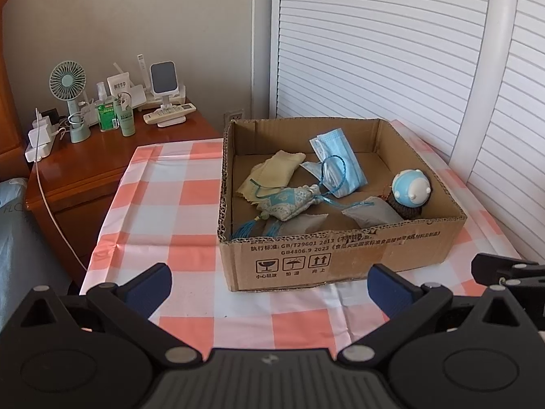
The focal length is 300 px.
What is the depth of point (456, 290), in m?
0.283
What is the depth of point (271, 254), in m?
0.257
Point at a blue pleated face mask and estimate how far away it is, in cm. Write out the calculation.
Pixel: (332, 144)
Edges: (316, 137), (345, 195)
Size in pixels = sqrt((345 - 316)**2 + (195 - 137)**2) = 65 px
Physical size ~ 8.5 cm
Distance = focal length * physical size / size in pixels = 300 * 8.5 / 65 = 39.2 cm
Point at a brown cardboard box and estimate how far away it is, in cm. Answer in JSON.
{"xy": [341, 252], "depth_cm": 26.8}
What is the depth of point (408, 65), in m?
0.549
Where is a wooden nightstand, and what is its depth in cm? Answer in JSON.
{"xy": [81, 175], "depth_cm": 54.8}
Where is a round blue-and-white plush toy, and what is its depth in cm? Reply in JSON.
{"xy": [411, 186], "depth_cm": 32.4}
